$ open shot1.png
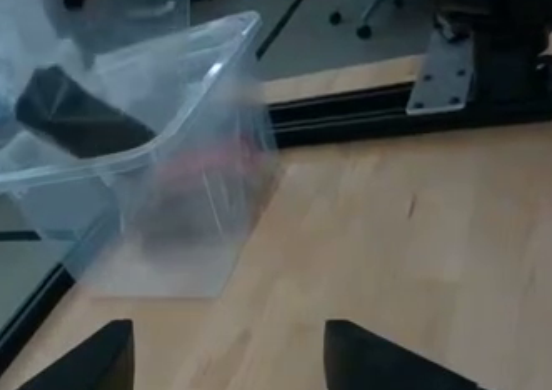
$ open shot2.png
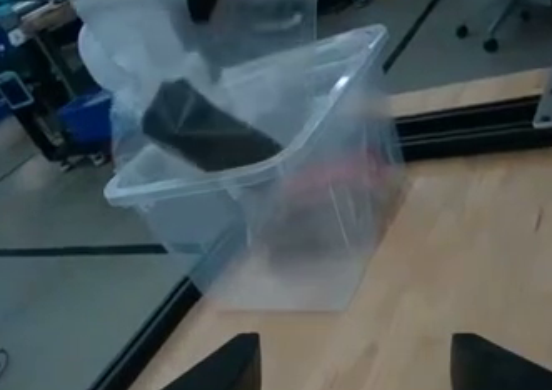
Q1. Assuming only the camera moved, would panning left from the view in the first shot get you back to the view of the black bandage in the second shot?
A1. yes

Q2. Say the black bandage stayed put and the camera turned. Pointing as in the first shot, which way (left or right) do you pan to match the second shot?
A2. left

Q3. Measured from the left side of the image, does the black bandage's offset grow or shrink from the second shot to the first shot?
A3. shrink

